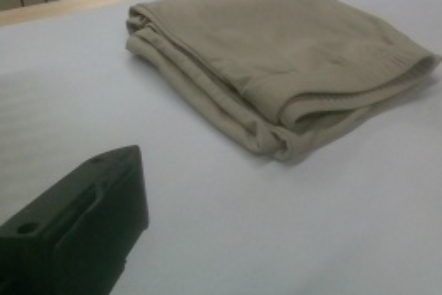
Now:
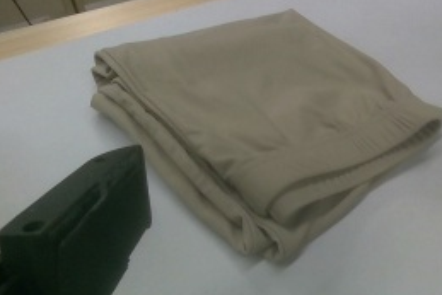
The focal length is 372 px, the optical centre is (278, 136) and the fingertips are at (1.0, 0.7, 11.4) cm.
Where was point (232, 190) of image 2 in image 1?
[248, 105]
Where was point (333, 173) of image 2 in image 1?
[337, 94]
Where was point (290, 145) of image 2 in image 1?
[300, 72]
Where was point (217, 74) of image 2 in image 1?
[237, 24]
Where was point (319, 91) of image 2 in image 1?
[328, 41]
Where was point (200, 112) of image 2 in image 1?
[221, 49]
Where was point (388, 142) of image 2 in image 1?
[386, 75]
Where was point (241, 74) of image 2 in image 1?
[258, 25]
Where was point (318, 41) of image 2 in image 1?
[327, 5]
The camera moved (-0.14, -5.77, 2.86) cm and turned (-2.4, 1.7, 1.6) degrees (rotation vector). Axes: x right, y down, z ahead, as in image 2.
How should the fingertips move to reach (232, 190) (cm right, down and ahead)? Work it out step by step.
Match in image 1: (248, 105)
Lens distortion: small
With the camera's turn undone = (248, 105) rotated by (2.4, -1.7, -1.6) degrees = (236, 90)
Parallax in y = 90 - 190 = -100 px
Pixels from centre = 90 - 136 = -46 px
Depth = (focal length × move down - pixels from centre × move ahead) / parallax = (372 × (-5.77) - (-46) × 2.86) / (-100) = (-2146.44 - (-131.56)) / (-100) = -2014.88 / (-100) = 20.1 cm
Right of the camera = (x - centre x) × depth / focal length = (232 - 278) × 20.1 / 372 = -2.5 cm
Down from the camera = (y - centre y) × depth / focal length = (190 - 136) × 20.1 / 372 = 2.9 cm
From the fingertips = (right, down, depth) - fingertips = (-2.5, 2.9, 20.1) - (1.0, 0.7, 11.4) = (-3.5, 2.2, 8.7) cm
Would the fingertips close on that exact spot? no
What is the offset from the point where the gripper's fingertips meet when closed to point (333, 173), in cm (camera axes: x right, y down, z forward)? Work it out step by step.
Match in image 1: (337, 94)
Lens distortion: small
With the camera's turn undone = (337, 94) rotated by (2.4, -1.7, -1.6) degrees = (325, 77)
Parallax in y = 77 - 173 = -96 px
Pixels from centre = 77 - 136 = -59 px
Depth = (focal length × move down - pixels from centre × move ahead) / parallax = (372 × (-5.77) - (-59) × 2.86) / (-96) = (-2146.44 - (-168.74)) / (-96) = -1977.7 / (-96) = 20.6 cm
Right of the camera = (x - centre x) × depth / focal length = (333 - 278) × 20.6 / 372 = 3.0 cm
Down from the camera = (y - centre y) × depth / focal length = (173 - 136) × 20.6 / 372 = 2.0 cm
From the fingertips = (right, down, depth) - fingertips = (3.0, 2.0, 20.6) - (1.0, 0.7, 11.4) = (2.0, 1.3, 9.2) cm
Would the fingertips close on that exact spot? no
